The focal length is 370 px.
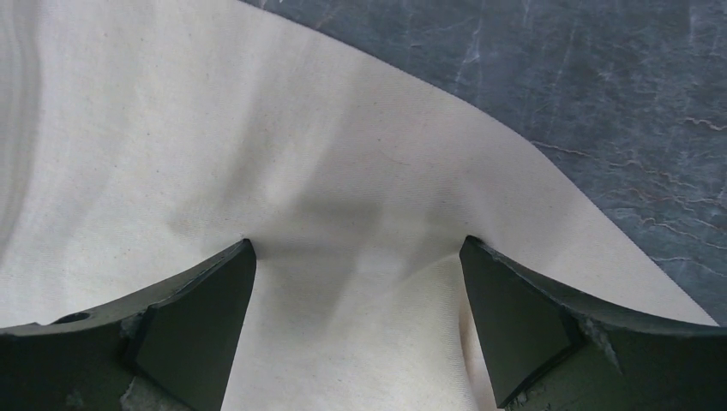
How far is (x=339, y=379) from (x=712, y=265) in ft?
0.570

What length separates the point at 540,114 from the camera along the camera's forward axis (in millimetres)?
140

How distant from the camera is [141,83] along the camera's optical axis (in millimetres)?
137

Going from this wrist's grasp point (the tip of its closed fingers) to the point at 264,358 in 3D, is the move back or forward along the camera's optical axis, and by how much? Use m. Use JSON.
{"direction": "forward", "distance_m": 0.025}

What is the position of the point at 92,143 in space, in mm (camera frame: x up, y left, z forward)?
(25, 105, 143)

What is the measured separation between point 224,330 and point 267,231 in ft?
0.161

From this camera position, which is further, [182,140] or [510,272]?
[182,140]

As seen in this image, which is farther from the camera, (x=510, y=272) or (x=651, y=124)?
(x=651, y=124)

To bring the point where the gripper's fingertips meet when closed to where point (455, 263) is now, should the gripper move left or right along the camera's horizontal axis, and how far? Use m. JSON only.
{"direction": "right", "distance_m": 0.042}

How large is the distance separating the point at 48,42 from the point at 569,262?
0.723ft

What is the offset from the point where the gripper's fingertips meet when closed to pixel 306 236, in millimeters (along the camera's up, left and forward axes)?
(4, 21, 6)

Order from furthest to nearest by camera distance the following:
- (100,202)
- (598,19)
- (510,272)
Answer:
(100,202) → (598,19) → (510,272)

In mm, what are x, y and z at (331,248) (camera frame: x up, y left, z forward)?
(-18, 13, 157)

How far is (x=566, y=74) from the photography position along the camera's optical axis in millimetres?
135

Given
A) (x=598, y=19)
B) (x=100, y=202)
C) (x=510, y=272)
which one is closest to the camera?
(x=510, y=272)

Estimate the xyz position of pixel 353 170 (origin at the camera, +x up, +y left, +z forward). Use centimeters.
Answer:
(1.4, 0.3, 14.6)

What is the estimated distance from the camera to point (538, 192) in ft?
0.489

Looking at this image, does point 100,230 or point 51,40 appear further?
point 100,230

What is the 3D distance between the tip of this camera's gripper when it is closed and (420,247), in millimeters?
27

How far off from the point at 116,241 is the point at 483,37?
167mm

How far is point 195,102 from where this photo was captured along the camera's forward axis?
13.8cm

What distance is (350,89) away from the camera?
137 millimetres

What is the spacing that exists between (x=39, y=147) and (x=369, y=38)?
0.134 metres

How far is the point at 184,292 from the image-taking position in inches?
3.59

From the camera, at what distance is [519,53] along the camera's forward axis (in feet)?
0.437

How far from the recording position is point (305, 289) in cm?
16.3

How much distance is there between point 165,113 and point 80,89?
3.2 centimetres
